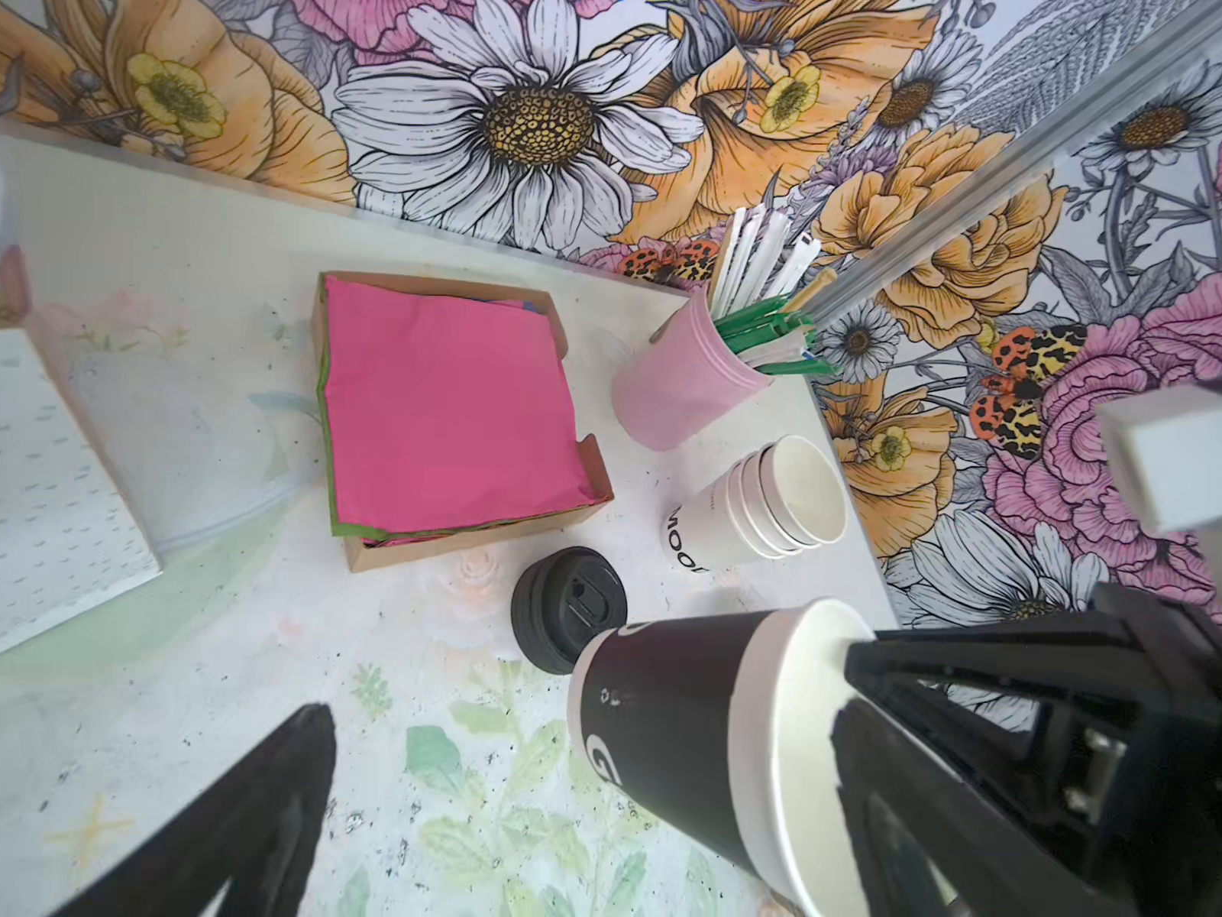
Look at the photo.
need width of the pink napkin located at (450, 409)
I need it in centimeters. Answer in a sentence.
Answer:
Measured across, the pink napkin located at (450, 409) comes to 20.5 cm.
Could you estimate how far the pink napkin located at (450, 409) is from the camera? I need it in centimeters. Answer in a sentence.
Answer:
From where the picture was taken, the pink napkin located at (450, 409) is about 41.5 cm away.
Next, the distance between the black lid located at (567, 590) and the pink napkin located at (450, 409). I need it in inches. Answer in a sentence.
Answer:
The Euclidean distance from the black lid located at (567, 590) to the pink napkin located at (450, 409) measures 6.5 in.
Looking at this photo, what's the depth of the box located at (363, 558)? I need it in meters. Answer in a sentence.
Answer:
The box located at (363, 558) lies at roughly 0.343 m from the camera.
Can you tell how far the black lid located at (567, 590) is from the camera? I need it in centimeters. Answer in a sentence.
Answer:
The range from the camera to the black lid located at (567, 590) is 39.8 cm.
